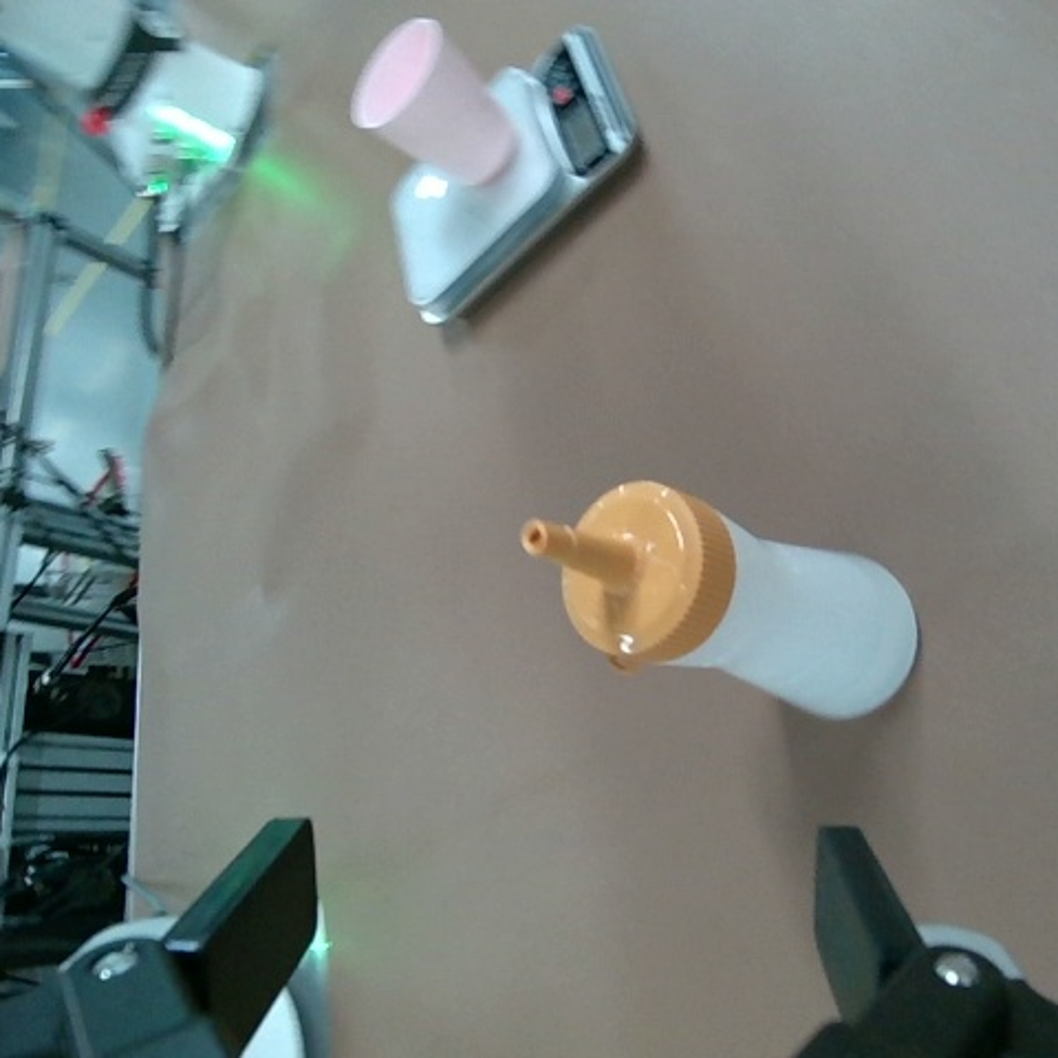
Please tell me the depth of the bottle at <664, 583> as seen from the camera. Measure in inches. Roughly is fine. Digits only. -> 10
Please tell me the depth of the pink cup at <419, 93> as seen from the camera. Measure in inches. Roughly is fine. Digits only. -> 20
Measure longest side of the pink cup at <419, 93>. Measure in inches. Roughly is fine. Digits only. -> 4
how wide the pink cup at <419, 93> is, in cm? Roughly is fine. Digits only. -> 7
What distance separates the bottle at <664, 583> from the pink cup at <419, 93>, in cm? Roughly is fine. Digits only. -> 42
